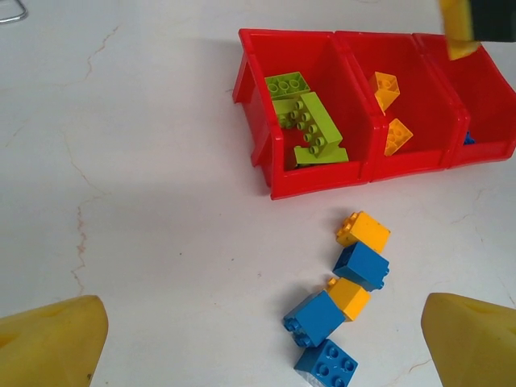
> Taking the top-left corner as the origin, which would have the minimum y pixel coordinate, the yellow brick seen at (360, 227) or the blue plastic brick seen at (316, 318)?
The yellow brick
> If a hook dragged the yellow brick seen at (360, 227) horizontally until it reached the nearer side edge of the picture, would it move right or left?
Right
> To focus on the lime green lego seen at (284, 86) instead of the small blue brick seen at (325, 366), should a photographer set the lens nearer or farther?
Farther
